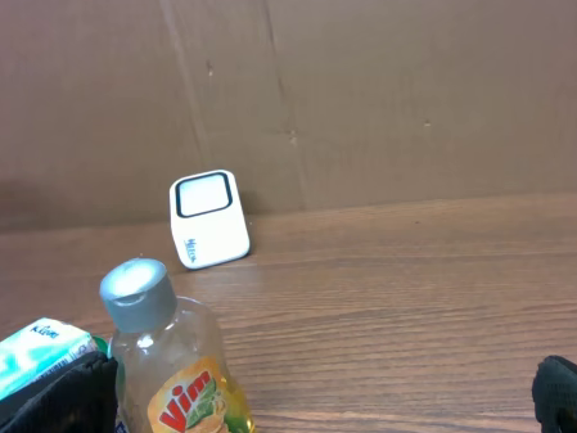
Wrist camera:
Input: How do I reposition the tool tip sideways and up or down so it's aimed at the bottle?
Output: left 0.079 m and down 0.103 m
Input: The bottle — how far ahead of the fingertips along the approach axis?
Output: 0.083 m
